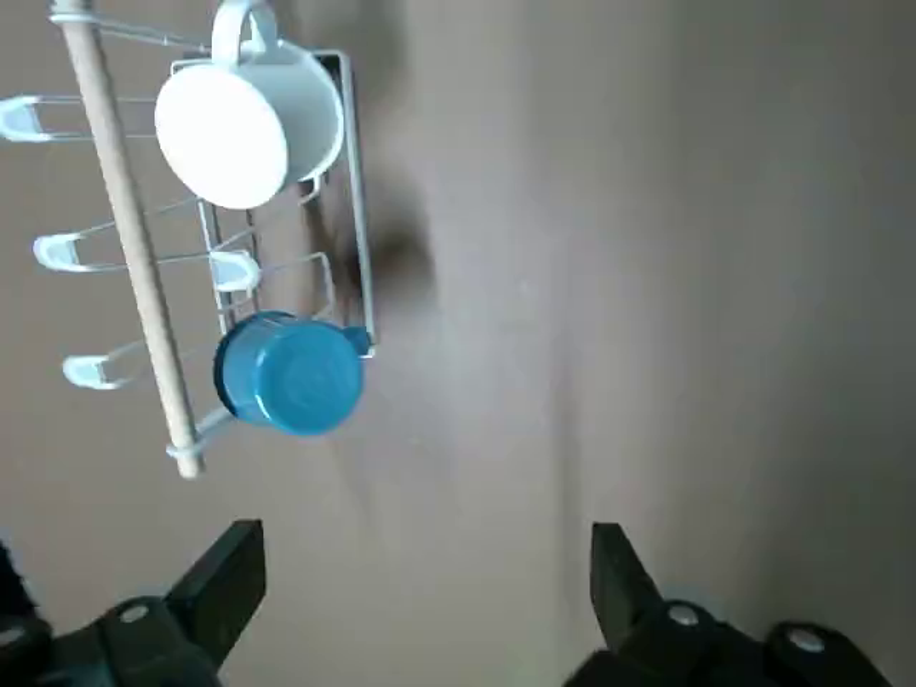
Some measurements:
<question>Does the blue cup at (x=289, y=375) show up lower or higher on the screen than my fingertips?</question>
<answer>higher</answer>
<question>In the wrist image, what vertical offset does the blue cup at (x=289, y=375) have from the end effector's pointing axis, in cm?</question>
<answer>up by 2.0 cm</answer>
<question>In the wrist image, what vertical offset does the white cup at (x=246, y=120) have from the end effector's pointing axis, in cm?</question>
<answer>up by 14.2 cm</answer>
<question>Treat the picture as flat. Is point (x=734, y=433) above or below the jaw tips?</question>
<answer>above</answer>
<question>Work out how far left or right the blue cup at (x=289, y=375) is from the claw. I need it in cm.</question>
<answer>left by 8.5 cm</answer>
